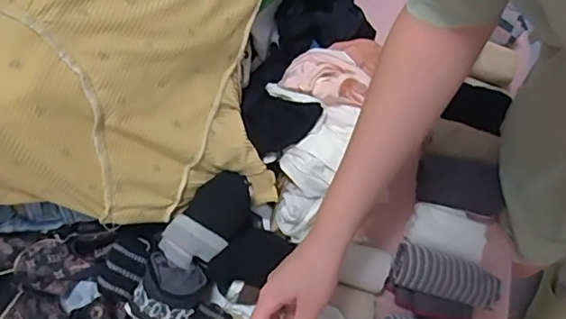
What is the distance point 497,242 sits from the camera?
71.0cm

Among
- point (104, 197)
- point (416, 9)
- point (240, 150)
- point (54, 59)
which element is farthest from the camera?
point (240, 150)

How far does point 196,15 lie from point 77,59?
0.423ft

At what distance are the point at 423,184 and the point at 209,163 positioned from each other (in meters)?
0.29

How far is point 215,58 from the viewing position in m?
0.57

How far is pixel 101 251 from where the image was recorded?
616mm

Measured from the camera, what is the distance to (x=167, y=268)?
0.56 metres

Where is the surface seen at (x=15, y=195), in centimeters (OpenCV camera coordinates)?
(-26.7, 3.6, 53.5)

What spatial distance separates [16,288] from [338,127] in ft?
1.38

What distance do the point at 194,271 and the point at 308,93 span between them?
0.784ft

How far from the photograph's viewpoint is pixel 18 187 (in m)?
0.52

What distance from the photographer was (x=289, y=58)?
0.68 metres

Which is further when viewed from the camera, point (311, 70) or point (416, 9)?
point (311, 70)

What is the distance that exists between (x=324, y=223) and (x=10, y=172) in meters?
0.30

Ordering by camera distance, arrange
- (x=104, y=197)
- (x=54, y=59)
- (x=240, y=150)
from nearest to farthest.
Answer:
1. (x=54, y=59)
2. (x=104, y=197)
3. (x=240, y=150)

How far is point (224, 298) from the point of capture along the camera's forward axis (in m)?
0.63

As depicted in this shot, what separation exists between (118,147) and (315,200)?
0.771 feet

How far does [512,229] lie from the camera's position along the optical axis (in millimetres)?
700

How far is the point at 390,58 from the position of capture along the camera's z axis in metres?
0.44

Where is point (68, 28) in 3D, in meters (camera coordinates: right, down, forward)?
(-0.190, -0.117, 0.476)

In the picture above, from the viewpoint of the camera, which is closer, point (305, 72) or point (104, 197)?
point (104, 197)

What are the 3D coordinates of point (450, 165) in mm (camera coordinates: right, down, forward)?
(219, 8, 702)

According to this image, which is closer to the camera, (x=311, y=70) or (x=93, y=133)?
(x=93, y=133)
